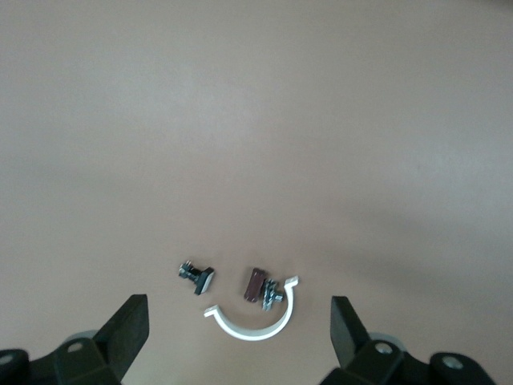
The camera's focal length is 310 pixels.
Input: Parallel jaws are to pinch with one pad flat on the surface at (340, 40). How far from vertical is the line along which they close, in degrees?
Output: 0 deg
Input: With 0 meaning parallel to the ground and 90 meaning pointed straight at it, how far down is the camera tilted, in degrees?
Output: 81 deg
